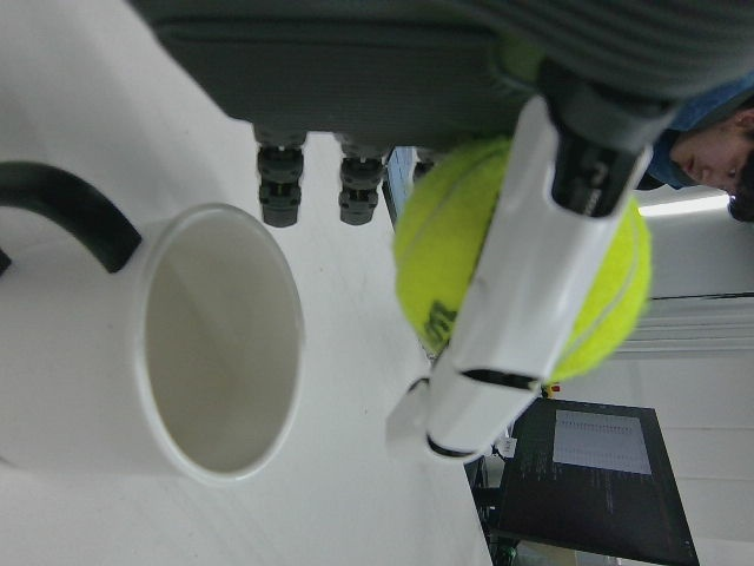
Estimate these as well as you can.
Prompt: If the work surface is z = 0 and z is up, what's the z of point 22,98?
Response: 0 mm.

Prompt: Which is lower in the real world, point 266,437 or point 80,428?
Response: Point 80,428.

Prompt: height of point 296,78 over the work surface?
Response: 163 mm.

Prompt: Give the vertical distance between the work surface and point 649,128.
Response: 213 mm.

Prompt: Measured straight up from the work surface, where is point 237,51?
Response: 158 mm.

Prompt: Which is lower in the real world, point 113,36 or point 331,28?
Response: Point 113,36.

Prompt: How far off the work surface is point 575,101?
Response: 204 mm.

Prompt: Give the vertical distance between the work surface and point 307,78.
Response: 165 mm.

